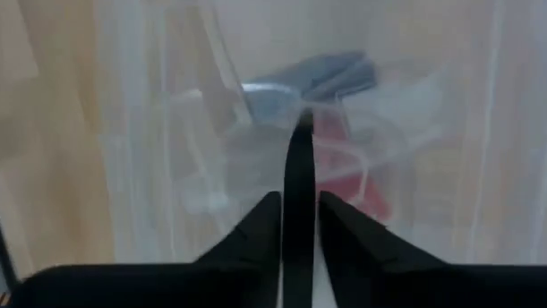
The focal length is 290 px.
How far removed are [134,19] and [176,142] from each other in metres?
0.13

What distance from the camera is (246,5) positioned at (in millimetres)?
275

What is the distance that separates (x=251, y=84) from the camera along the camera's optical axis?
0.29 meters

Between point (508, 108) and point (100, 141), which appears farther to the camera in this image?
point (100, 141)

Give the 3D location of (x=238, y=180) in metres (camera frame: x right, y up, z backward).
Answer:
(-0.036, -0.027, -0.303)

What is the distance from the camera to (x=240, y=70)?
0.936 feet

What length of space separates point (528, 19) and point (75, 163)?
0.47m

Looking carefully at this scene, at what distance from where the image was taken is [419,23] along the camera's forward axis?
252 millimetres

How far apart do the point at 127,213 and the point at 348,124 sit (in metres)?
0.26

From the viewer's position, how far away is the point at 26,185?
1.149ft

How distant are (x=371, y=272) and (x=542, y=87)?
287 millimetres

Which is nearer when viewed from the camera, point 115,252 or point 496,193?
point 496,193

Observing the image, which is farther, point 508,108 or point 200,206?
point 200,206

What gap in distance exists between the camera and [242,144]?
297mm

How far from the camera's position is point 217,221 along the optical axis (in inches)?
12.37

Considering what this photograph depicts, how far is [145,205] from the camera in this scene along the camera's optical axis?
326 mm

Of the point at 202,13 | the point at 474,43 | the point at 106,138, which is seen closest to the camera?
the point at 474,43

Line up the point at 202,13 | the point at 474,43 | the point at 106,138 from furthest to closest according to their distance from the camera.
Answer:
1. the point at 106,138
2. the point at 202,13
3. the point at 474,43

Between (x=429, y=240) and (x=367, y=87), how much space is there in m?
0.16

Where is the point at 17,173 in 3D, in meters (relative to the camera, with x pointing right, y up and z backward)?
(-0.311, -0.023, -0.349)

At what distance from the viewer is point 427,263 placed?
5.8cm

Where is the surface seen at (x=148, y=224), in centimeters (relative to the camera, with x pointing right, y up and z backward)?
(-14.3, -8.0, -33.0)

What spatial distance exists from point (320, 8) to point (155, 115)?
0.20m
